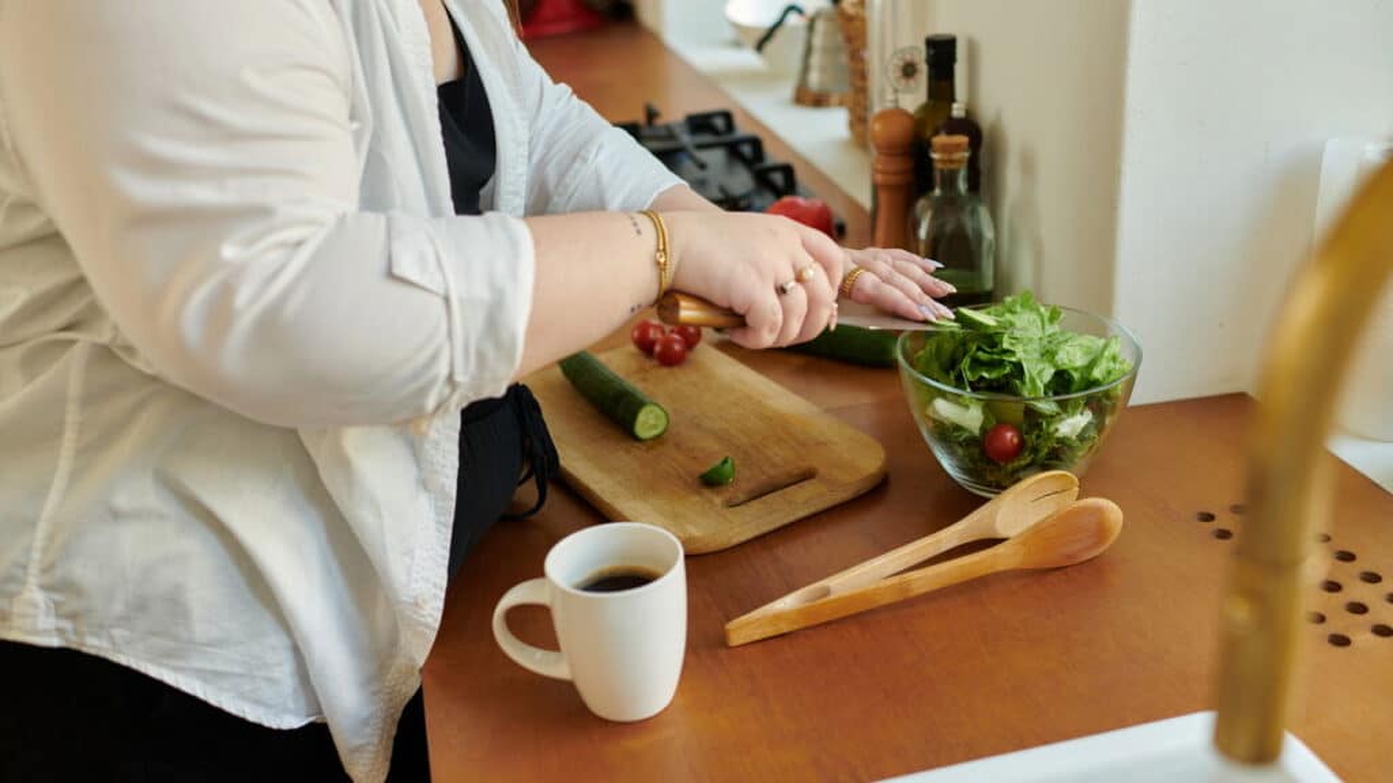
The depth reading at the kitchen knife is 6.8 ft.
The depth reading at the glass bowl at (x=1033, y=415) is 7.4 ft.
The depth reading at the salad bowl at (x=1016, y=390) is 7.4 ft.
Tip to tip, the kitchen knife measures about 0.9 ft.
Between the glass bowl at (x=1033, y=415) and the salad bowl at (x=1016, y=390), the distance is 0.1 ft.
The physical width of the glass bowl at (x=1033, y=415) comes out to 0.7 ft.
